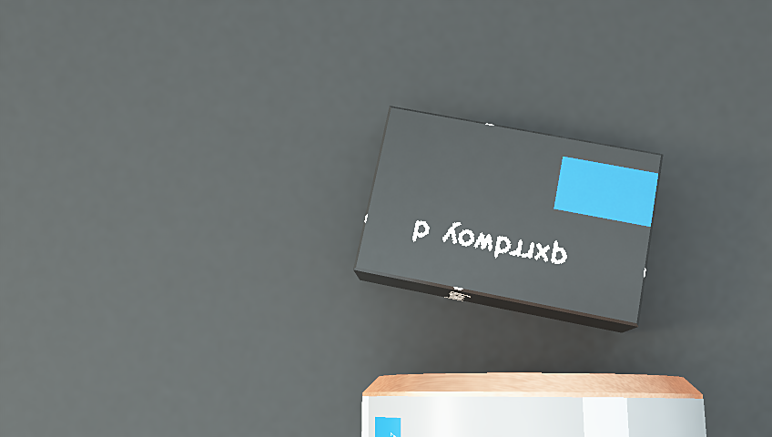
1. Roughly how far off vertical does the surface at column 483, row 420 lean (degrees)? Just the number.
73
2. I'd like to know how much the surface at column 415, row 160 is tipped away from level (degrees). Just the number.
0
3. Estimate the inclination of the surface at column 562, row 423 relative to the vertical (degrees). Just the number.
84
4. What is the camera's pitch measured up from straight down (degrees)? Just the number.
13
